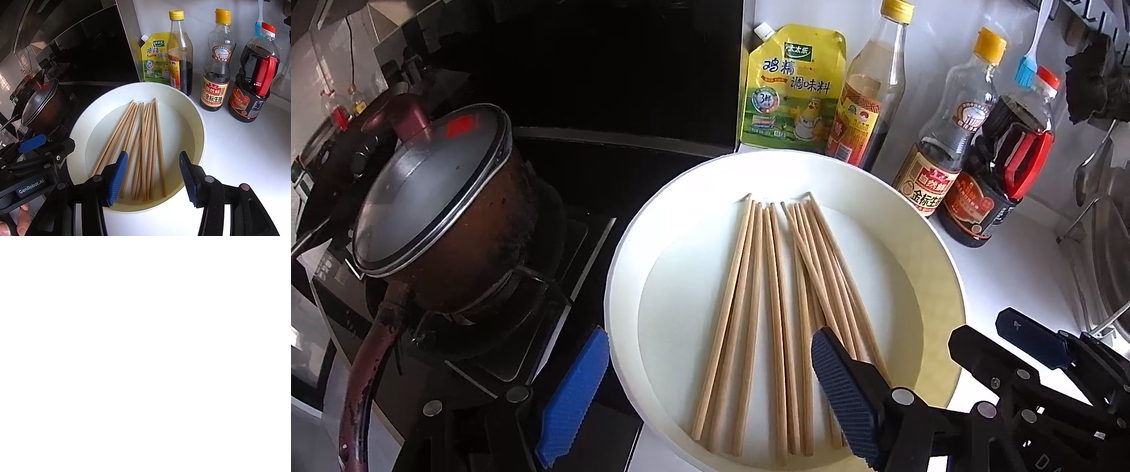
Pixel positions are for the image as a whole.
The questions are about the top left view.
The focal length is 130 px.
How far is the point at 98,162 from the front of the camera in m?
0.256

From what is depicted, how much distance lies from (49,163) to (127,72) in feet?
1.257

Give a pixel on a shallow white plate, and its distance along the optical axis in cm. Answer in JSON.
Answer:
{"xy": [199, 129], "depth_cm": 21.8}

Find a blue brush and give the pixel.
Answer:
(259,17)

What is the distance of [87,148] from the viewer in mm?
292

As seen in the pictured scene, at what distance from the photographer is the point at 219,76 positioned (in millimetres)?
224

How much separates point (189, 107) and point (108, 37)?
1.028ft

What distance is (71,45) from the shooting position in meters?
0.404

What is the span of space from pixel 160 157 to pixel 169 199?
0.101m

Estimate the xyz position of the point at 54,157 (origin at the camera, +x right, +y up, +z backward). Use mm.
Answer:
(-94, -38, -98)

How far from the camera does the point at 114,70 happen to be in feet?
1.399

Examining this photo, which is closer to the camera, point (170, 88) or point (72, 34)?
point (170, 88)

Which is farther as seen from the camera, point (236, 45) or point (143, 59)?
point (143, 59)

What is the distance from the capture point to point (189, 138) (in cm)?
25.2

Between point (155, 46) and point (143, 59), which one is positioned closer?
point (155, 46)

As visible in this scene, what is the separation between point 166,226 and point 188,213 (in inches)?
2.02

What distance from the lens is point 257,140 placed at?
22.3 cm

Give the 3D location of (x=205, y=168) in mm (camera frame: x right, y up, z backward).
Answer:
(124, -106, -226)

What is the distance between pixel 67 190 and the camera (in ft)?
0.200
